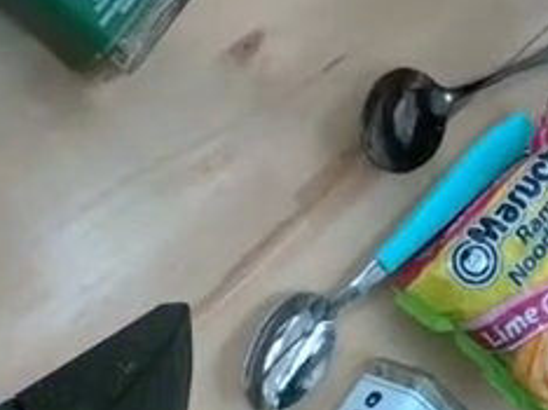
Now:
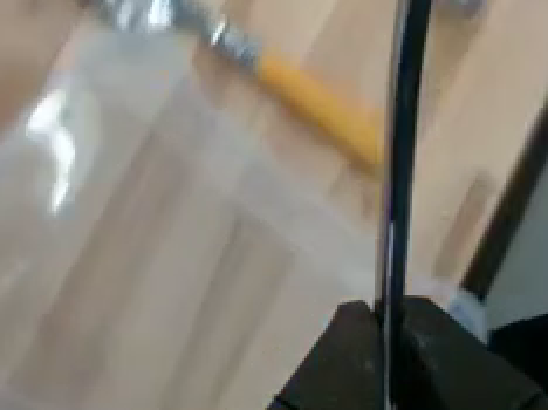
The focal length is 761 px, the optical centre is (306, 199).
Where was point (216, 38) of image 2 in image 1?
out of view
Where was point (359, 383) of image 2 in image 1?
on the gripper
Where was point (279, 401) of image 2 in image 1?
on the gripper
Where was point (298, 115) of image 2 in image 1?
out of view
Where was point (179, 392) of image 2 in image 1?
out of view
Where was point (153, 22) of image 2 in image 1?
out of view
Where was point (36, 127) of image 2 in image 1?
out of view
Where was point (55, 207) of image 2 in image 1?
out of view
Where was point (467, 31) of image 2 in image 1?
out of view
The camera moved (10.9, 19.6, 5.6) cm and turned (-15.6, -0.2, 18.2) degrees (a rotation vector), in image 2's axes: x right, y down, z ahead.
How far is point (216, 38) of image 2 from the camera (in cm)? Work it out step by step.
Same point in image 1: out of view, so can't triangulate
Depth ≈ 32.0 cm
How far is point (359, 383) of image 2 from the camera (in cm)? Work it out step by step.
Same point in image 1: it moves with the camera, so can't triangulate
Depth ≈ 7.8 cm
